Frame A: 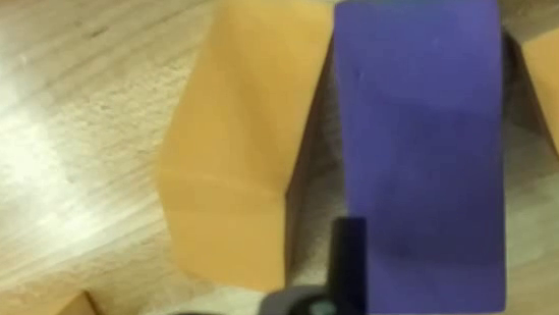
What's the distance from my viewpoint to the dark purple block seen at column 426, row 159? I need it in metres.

About 0.180 metres.

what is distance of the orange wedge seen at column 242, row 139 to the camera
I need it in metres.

Maybe 0.219 metres.

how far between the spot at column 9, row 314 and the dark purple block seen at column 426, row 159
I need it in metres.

About 0.183 metres, straight-line.

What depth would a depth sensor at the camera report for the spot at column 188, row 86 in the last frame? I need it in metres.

Close to 0.229 metres.

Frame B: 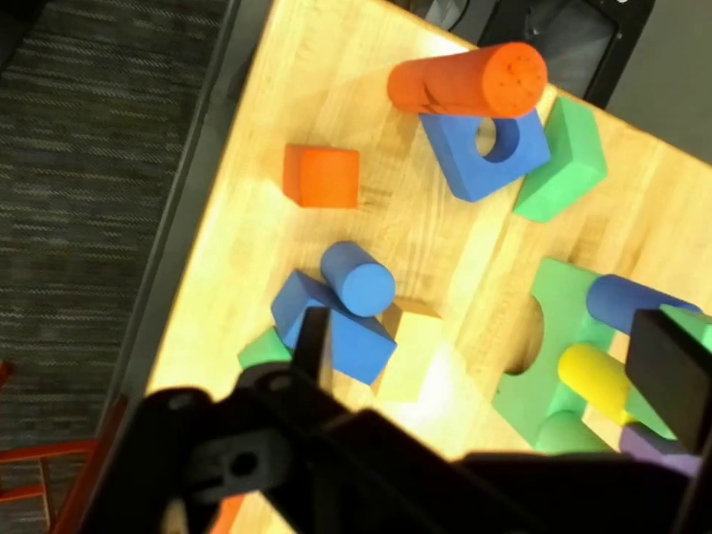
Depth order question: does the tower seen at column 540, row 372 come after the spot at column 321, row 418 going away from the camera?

Yes

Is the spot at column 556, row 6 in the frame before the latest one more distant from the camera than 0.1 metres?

Yes

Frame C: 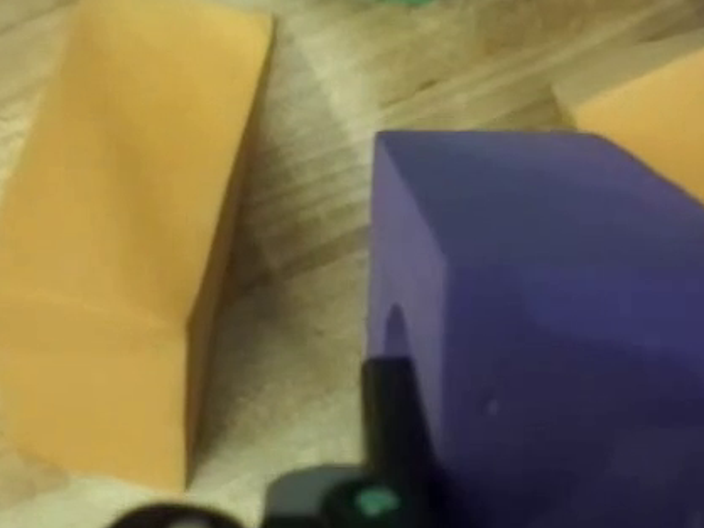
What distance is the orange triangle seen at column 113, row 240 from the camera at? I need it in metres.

It's roughly 0.217 metres from the lens.

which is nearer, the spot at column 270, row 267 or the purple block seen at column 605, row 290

The nearer one is the purple block seen at column 605, row 290.

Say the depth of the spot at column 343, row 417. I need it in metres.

Approximately 0.264 metres.

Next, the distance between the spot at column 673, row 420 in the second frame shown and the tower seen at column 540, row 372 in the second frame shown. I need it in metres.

Approximately 0.335 metres.

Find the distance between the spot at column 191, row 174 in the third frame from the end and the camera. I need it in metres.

The depth is 0.217 metres.

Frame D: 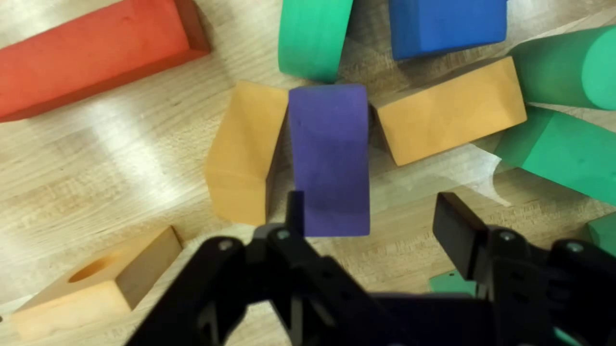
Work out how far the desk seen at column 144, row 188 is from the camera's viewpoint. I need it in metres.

0.268 metres, roughly.

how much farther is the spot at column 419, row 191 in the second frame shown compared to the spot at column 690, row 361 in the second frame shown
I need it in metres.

About 0.317 metres.

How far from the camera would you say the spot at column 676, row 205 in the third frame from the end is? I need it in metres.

Looks like 0.511 metres.

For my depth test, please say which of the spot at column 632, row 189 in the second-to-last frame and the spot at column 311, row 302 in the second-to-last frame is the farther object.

That's the spot at column 311, row 302 in the second-to-last frame.

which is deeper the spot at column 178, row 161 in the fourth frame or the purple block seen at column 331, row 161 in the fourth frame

Farther: the spot at column 178, row 161 in the fourth frame

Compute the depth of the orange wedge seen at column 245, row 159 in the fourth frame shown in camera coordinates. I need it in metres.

Close to 0.215 metres.

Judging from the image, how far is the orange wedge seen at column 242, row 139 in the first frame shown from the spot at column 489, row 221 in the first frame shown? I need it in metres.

That's roughly 0.076 metres.

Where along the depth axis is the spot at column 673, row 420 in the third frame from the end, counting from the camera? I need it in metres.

It's 0.133 metres away.

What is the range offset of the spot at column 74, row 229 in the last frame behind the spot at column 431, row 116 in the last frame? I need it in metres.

0.078 metres farther.

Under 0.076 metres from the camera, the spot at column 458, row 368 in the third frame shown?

No

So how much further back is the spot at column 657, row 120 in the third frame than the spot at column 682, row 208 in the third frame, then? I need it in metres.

Around 0.047 metres, I think.

